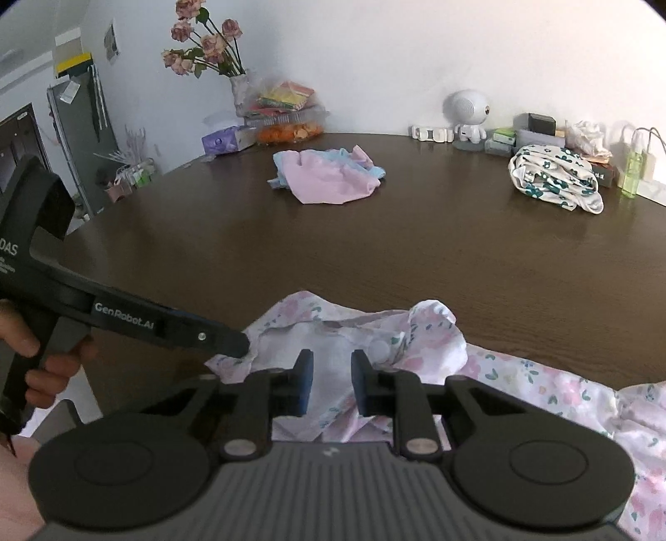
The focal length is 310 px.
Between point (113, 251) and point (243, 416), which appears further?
point (113, 251)

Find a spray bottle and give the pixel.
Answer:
[633,171]

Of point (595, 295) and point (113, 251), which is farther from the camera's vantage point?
point (113, 251)

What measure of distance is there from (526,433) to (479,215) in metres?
0.350

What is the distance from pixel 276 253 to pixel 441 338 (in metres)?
0.242

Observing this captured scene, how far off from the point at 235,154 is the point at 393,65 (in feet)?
1.655

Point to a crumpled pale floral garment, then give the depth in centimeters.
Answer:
(416, 341), 15.2 centimeters

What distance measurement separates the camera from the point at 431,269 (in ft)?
0.938

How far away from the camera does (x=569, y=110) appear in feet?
1.369

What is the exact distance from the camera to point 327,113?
813mm

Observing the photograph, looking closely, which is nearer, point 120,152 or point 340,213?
point 340,213

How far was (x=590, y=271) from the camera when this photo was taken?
9.53 inches

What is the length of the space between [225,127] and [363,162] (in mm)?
580

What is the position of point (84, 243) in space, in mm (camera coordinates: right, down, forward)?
(-586, -95, 556)

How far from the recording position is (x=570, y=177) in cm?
32.7

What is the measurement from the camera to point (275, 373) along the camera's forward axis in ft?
0.307

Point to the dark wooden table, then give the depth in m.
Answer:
(291, 250), 0.350 m

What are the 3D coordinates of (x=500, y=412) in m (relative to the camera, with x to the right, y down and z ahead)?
(0.044, 0.034, 0.068)

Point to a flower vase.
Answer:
[239, 90]

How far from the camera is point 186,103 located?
50.10 inches

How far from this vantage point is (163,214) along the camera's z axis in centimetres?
54.5
